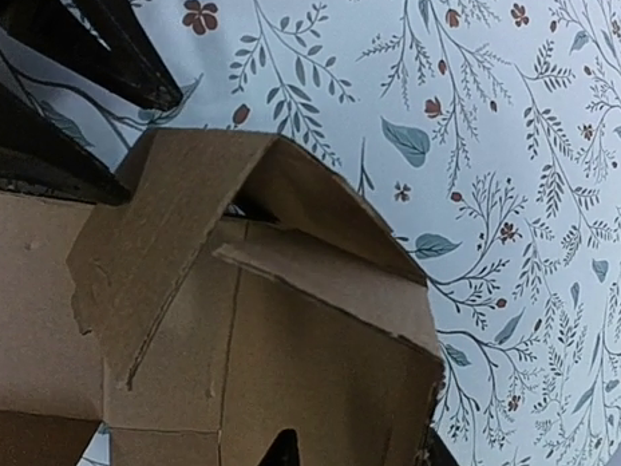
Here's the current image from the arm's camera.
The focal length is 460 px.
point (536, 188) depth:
27.6 cm
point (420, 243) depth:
24.4 cm
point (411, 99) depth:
22.8 cm
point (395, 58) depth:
22.0 cm
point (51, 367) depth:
16.7 cm
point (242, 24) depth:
18.8 cm
